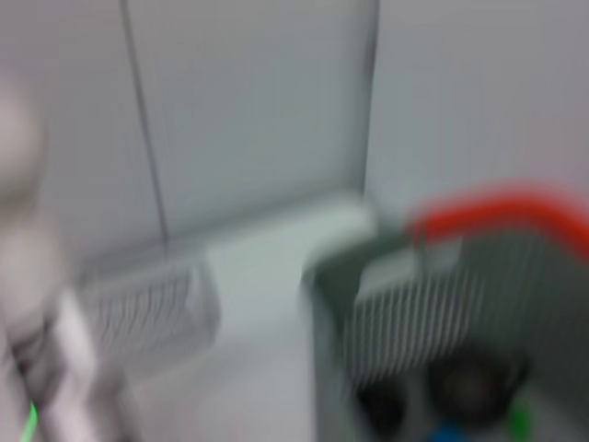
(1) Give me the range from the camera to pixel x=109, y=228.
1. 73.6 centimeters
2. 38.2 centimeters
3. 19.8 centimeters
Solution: 1.
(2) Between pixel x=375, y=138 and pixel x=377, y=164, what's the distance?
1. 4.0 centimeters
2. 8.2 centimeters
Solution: 1.
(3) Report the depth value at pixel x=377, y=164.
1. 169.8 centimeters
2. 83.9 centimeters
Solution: 2.
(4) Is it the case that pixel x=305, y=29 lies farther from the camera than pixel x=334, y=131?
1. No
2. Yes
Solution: 1.
